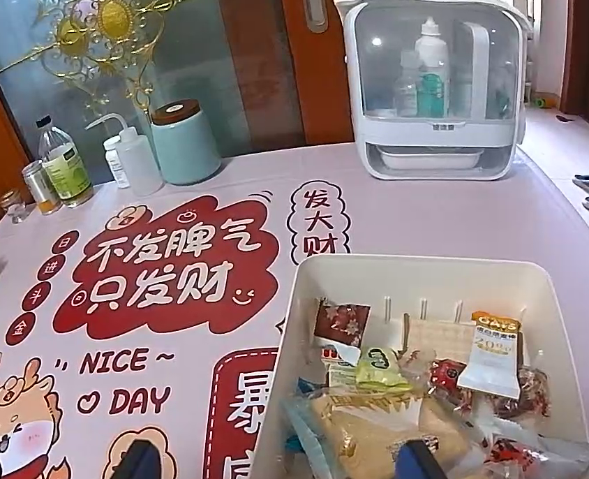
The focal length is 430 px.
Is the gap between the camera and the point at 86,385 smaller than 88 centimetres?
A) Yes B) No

A

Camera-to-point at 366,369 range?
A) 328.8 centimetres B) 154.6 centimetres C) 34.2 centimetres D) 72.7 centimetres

C

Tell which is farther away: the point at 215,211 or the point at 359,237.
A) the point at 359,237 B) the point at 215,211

B

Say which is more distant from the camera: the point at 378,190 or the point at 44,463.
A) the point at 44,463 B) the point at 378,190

B

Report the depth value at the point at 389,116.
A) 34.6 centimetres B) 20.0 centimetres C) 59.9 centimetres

C

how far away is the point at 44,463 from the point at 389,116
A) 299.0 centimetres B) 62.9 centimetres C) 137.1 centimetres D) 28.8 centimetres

B

